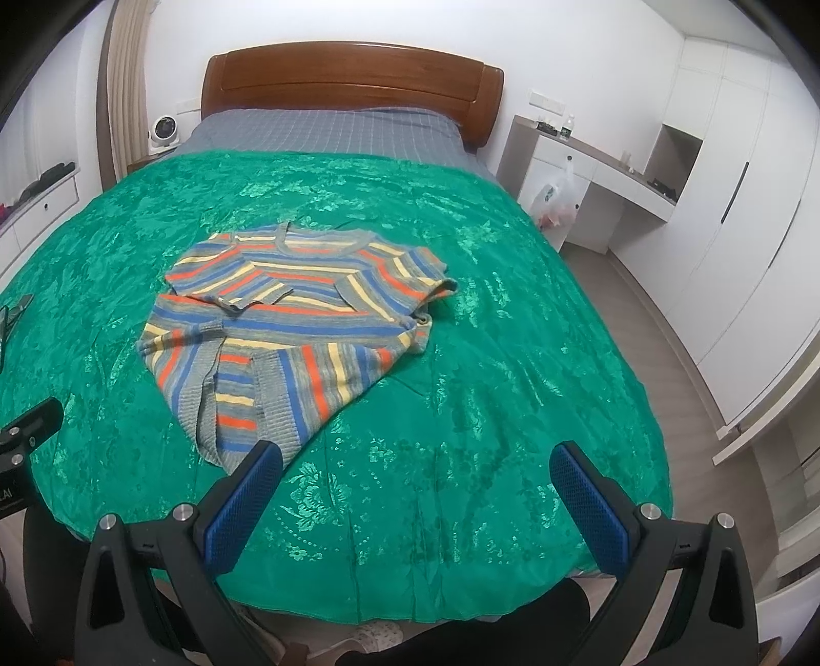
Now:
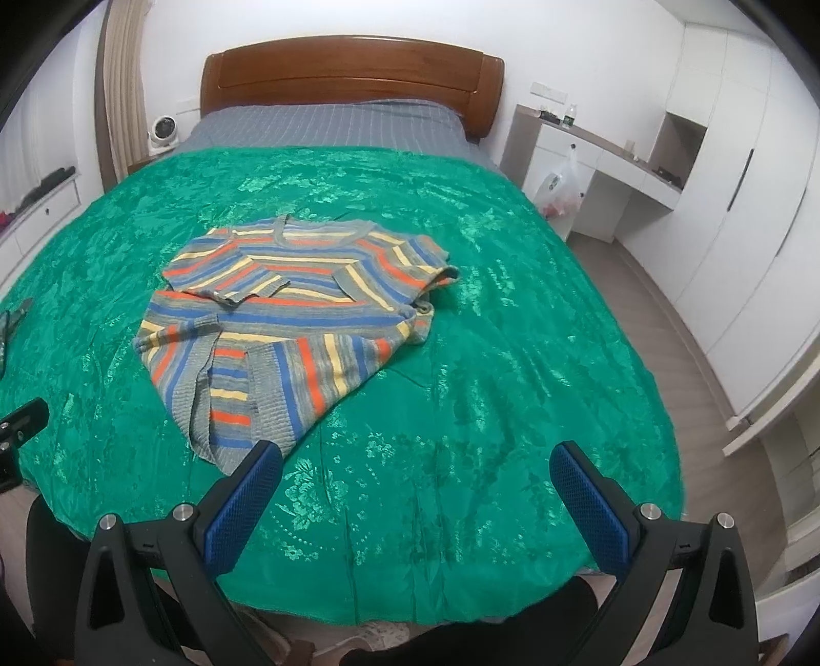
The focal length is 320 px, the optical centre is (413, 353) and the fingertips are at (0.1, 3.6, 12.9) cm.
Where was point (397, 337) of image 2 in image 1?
[399, 348]
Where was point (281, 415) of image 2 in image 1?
[287, 420]
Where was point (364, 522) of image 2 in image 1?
[366, 524]
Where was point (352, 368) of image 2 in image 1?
[355, 376]
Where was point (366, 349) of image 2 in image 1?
[368, 358]
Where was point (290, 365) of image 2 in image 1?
[295, 372]
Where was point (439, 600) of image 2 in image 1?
[438, 599]
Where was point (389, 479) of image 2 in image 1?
[391, 483]
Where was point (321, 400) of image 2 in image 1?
[325, 407]
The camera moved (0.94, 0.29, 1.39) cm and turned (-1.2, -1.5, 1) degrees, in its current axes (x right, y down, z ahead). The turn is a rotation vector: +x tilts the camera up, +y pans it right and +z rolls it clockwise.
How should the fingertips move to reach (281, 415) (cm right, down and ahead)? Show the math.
Same point in image 1: (287, 420)
Lens distortion: small
Corrected for the turn = (287, 420) rotated by (1.2, 1.5, -1) degrees = (298, 414)
Shift in x = 298 - 281 = 17 px
Pixels from centre = 298 - 413 = -115 px
Depth = (focal length × move right - pixels from centre × move ahead) / shift = (320 × 0.94 - (-115) × 1.39) / 17 = (300.8 - (-159.85)) / 17 = 460.65 / 17 = 27.1 cm
Right of the camera ≈ -12.1 cm
Down from the camera ≈ 5.6 cm
Offset = (right, down, depth) - fingertips = (-12.1, 5.6, 27.1) - (0.1, 3.6, 12.9) = (-12.2, 2.0, 14.2) cm
If I closed now, would that point be between the fingertips? no
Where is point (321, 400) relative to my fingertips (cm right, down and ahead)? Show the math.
Same point in image 1: (325, 407)
Lens distortion: small
Corrected for the turn = (325, 407) rotated by (1.2, 1.5, -1) degrees = (335, 401)
Shift in x = 335 - 321 = 14 px
Pixels from centre = 335 - 413 = -78 px
Depth = (focal length × move right - pixels from centre × move ahead) / shift = (320 × 0.94 - (-78) × 1.39) / 14 = (300.8 - (-108.42)) / 14 = 409.22 / 14 = 29.2 cm
Right of the camera ≈ -8.8 cm
Down from the camera ≈ 4.4 cm
Offset = (right, down, depth) - fingertips = (-8.8, 4.4, 29.2) - (0.1, 3.6, 12.9) = (-8.9, 0.8, 16.3) cm
If I closed now, would that point be between the fingertips? no
